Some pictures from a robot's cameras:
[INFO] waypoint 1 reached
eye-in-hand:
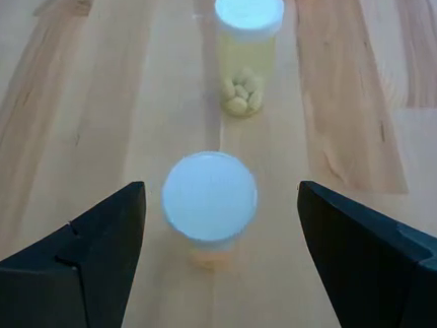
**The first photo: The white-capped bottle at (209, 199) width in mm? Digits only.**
27

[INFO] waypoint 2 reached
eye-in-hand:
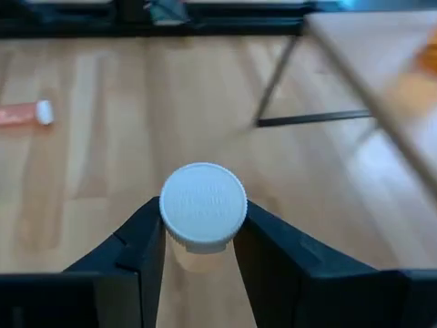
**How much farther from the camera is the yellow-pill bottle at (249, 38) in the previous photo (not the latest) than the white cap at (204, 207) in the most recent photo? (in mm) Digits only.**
40

